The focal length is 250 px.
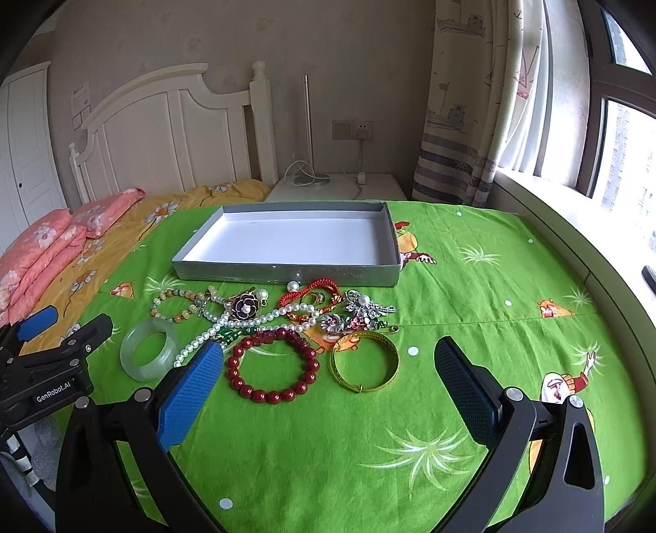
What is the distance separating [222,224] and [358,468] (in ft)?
1.382

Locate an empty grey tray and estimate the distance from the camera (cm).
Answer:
[286, 273], 28.7 cm

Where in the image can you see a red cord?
(310, 289)

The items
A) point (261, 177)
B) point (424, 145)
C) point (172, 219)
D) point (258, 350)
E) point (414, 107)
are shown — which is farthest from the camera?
point (261, 177)

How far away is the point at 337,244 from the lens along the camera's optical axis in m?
0.361

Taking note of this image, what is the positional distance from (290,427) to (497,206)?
0.680m

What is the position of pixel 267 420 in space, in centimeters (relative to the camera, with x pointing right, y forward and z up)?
(-5.0, 17.3, -11.9)

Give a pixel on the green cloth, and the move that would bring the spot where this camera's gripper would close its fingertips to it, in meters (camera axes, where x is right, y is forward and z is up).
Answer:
[471,328], offset (0.147, 0.103, -0.023)

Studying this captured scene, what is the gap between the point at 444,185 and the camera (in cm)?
76.2

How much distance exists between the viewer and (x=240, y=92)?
84.0 cm

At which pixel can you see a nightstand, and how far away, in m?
[340, 184], 0.973 m

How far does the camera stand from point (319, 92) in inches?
34.76

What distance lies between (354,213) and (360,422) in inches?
12.70

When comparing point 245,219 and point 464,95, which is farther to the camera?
point 464,95

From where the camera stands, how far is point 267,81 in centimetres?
82.6

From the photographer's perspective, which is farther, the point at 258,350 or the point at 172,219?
the point at 172,219

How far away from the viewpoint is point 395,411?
0.577 ft

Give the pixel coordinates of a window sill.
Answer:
(581, 229)

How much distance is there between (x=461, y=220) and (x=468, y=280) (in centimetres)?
18.0

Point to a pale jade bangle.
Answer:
[149,349]

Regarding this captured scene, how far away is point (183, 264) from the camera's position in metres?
0.295

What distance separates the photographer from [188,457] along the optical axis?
0.454 ft

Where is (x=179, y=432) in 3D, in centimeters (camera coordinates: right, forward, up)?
(-5.1, 6.1, -5.4)
